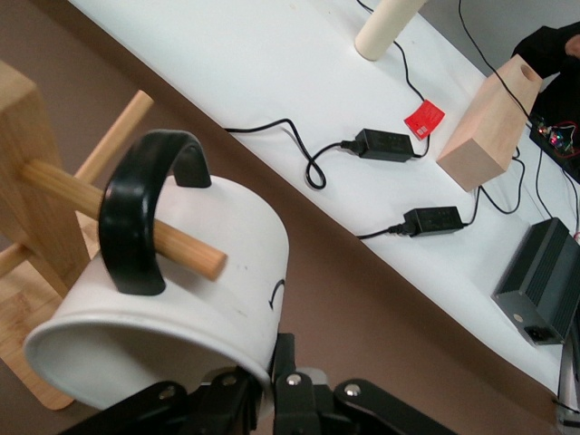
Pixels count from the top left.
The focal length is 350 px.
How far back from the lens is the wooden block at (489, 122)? About 717 mm.
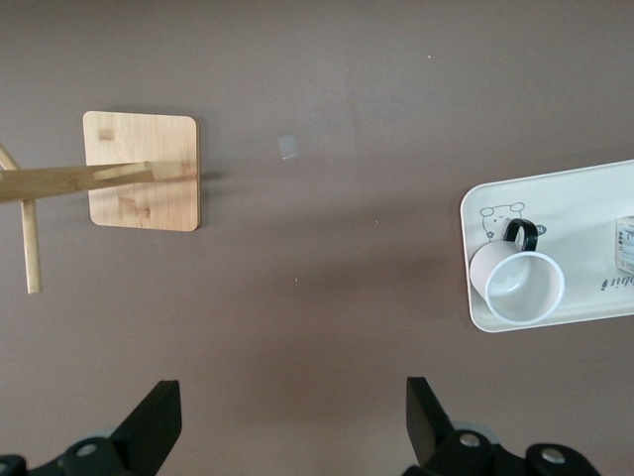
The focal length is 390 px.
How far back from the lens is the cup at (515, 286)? About 549 mm.
